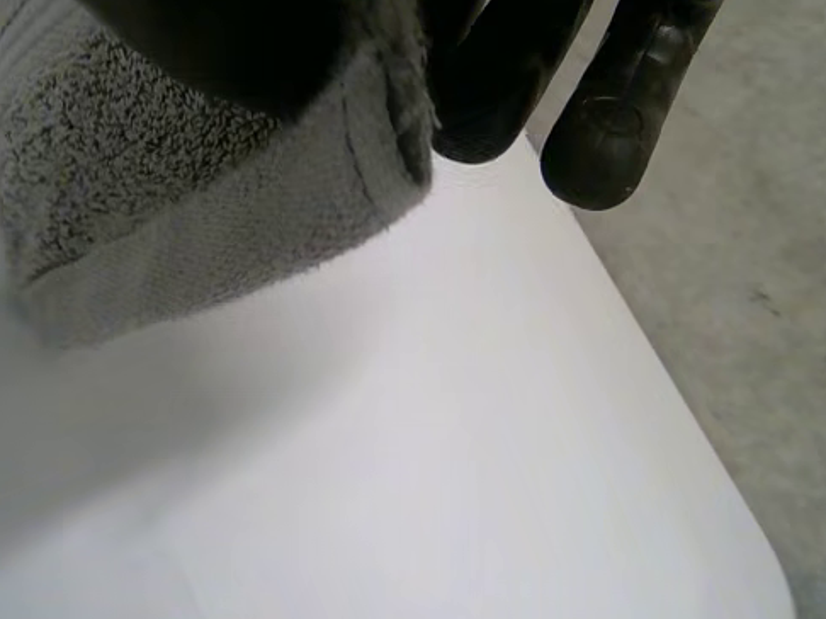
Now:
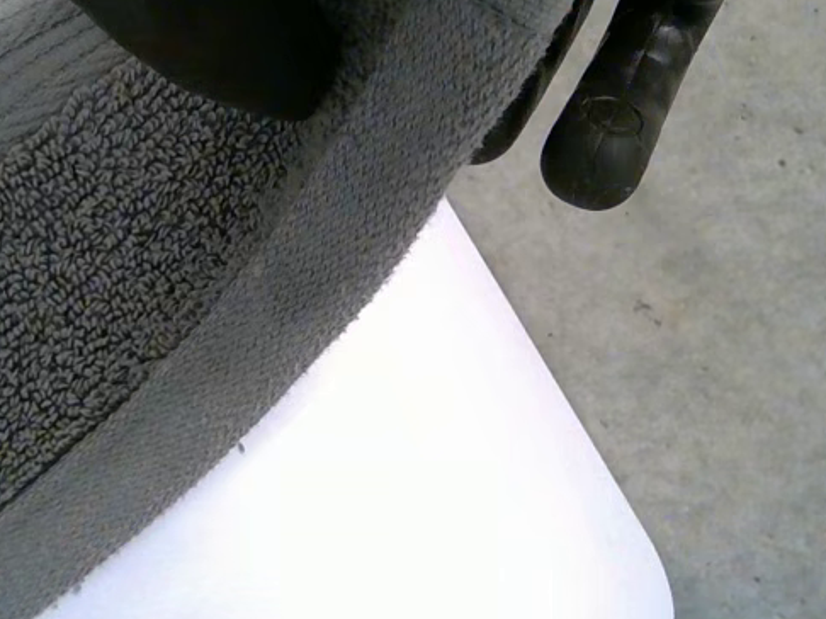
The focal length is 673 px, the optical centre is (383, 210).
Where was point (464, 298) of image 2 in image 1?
[583, 283]
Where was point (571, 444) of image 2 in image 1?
[687, 432]
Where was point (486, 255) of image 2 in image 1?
[597, 244]
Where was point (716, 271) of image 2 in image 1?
out of view
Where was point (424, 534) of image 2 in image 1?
[583, 499]
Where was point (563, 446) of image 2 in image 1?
[680, 433]
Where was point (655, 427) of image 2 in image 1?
[771, 419]
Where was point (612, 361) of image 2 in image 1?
[727, 351]
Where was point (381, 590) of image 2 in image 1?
[557, 546]
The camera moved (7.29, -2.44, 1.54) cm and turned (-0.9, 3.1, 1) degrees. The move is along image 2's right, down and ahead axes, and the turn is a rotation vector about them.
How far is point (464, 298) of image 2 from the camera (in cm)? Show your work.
Match in image 1: (583, 283)
Lens distortion: small
With the camera's turn undone = (583, 283) rotated by (0.9, -3.1, -1) degrees = (545, 268)
Shift in x = 545 - 464 = 81 px
Pixels from centre = 545 - 383 = 162 px
Depth = (focal length * move right - pixels from centre * move ahead) / shift = (673 * 7.29 - 162 * 1.54) / 81 = (4906.17 - 249.48) / 81 = 4656.69 / 81 = 57.5 cm
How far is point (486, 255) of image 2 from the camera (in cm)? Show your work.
Match in image 1: (597, 244)
Lens distortion: small
With the camera's turn undone = (597, 244) rotated by (0.9, -3.1, -1) degrees = (558, 230)
Shift in x = 558 - 486 = 72 px
Pixels from centre = 558 - 383 = 175 px
Depth = (focal length * move right - pixels from centre * move ahead) / shift = (673 * 7.29 - 175 * 1.54) / 72 = (4906.17 - 269.5) / 72 = 4636.67 / 72 = 64.4 cm
